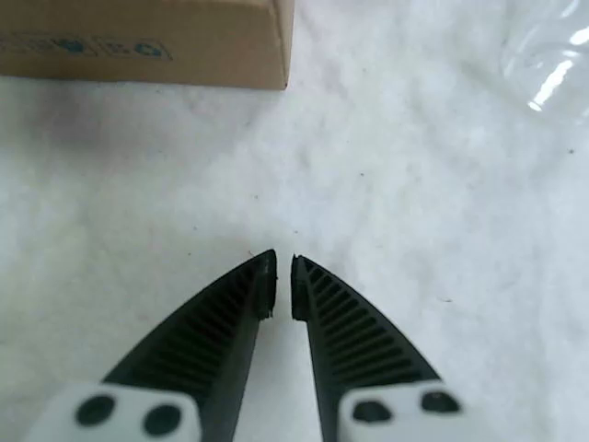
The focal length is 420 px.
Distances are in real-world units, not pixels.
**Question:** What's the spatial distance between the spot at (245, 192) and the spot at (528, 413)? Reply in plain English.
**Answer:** Measured in 3D, the distance from the spot at (245, 192) to the spot at (528, 413) is 14.5 centimetres.

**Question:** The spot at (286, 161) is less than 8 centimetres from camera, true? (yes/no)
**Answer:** no

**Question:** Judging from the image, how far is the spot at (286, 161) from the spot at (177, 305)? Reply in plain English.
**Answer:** The spot at (286, 161) and the spot at (177, 305) sit about 7.6 centimetres from each other.

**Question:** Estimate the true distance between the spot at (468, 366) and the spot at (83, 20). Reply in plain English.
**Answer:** The actual distance between the spot at (468, 366) and the spot at (83, 20) is close to 18.8 centimetres.

